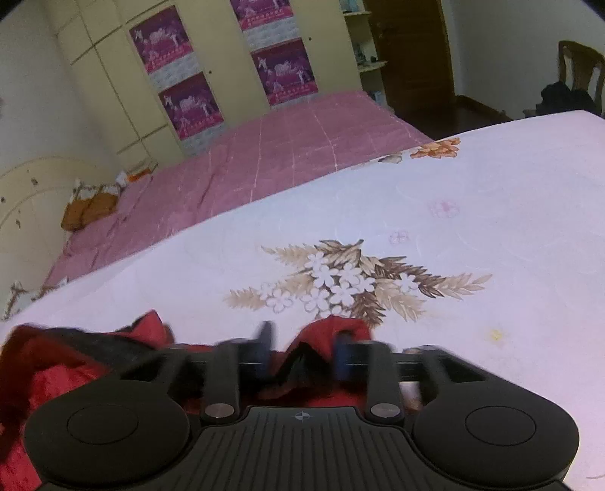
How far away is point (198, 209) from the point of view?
2.892 feet

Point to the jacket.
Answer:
(57, 363)

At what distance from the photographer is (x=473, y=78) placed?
195.2cm

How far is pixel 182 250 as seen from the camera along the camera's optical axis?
33.9cm

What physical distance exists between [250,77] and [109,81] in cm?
110.4

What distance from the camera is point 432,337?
18.0 centimetres

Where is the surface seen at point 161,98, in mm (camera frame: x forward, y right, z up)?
(1613, -1042, 1189)

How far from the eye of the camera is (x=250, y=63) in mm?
1583

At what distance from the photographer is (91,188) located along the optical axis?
4.374 ft

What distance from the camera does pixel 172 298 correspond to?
0.282 metres

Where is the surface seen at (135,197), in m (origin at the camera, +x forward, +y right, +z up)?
(1.370, -0.958, 0.367)

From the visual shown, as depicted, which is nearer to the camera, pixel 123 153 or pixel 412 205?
pixel 412 205

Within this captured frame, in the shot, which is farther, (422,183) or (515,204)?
(422,183)

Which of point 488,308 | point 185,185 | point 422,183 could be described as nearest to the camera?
point 488,308

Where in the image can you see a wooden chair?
(579, 76)

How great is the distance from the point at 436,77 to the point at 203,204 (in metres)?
2.598

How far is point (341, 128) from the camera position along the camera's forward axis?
1076 mm

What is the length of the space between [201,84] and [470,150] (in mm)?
1950

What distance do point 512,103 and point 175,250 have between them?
264.4 cm
